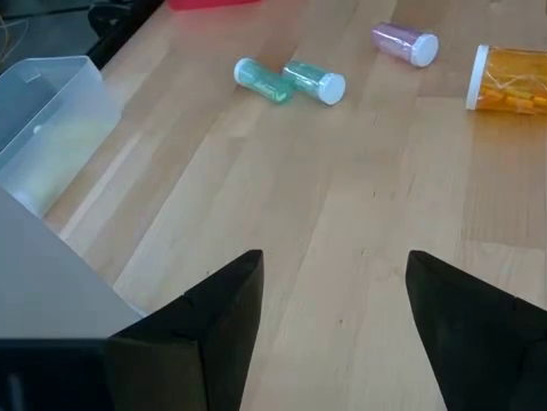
**Question:** Width of the pink bottle at (413, 45) please. (in cm)
**Answer:** 3 centimeters

**Question:** distance the small orange bottle at (527, 81) and the white pot at (30, 292)
(in cm)
**Answer:** 31 centimeters

**Question:** Which is at less depth: the white pot or the small orange bottle at (527, 81)?
**Answer:** the white pot

